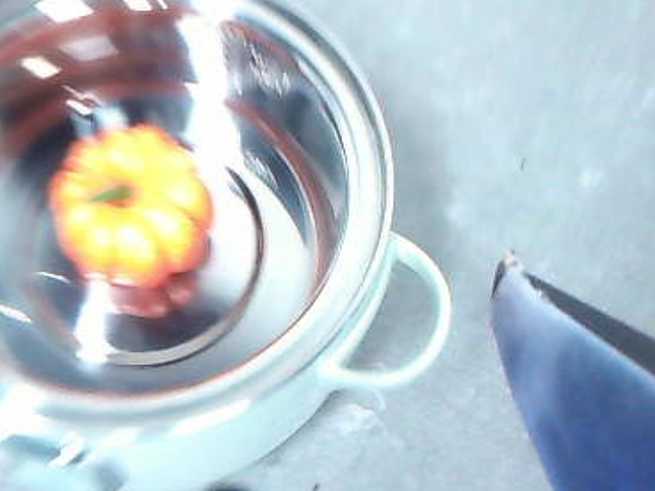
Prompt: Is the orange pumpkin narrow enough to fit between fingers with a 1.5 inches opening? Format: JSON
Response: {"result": false}

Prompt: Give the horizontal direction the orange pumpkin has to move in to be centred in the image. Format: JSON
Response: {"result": "right"}

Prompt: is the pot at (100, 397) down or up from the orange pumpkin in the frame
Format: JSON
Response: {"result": "down"}

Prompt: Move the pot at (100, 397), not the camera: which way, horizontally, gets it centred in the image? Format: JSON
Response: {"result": "right"}

